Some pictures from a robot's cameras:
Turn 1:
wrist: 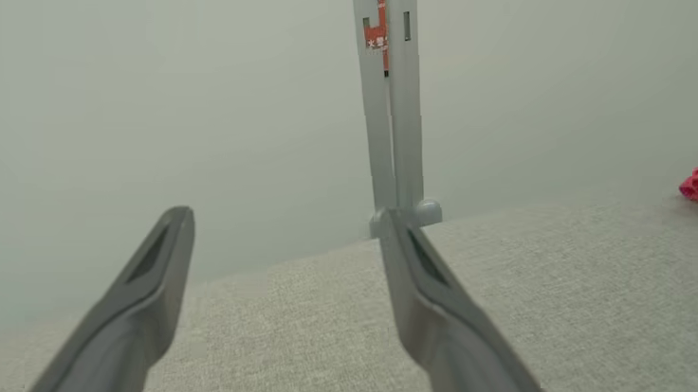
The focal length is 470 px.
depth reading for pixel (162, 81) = 52.2 cm.
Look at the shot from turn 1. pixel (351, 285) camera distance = 30.5 cm.
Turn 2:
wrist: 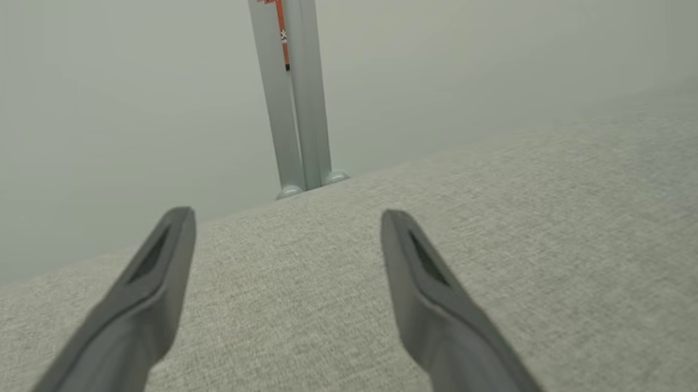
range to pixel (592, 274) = 18.3 cm.
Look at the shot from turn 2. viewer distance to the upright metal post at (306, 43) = 55.4 cm.
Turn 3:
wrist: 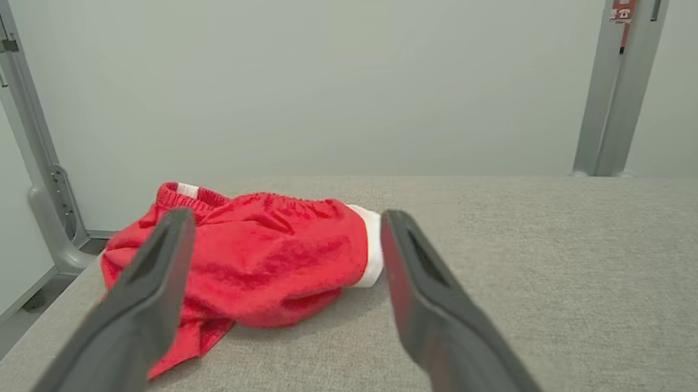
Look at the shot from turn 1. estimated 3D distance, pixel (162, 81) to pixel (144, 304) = 51.0 cm.
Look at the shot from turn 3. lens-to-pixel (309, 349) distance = 28.2 cm.
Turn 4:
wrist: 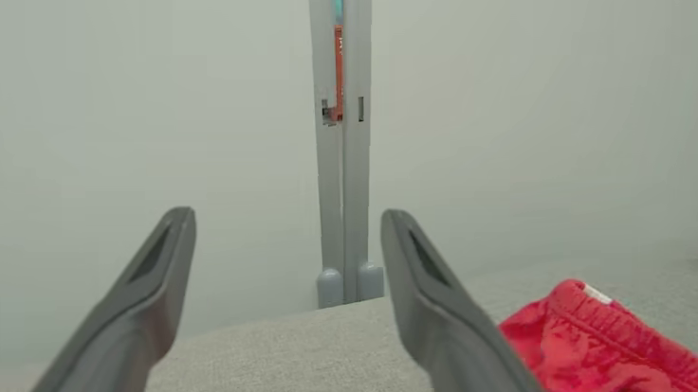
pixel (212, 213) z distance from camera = 62.8 cm.
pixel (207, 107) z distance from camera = 58.0 cm.
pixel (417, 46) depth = 65.0 cm.
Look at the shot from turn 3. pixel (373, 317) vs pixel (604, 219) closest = Pixel (373, 317).
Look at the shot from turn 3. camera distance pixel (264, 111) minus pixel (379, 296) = 46.8 cm.
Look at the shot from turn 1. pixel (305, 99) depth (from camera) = 58.8 cm.
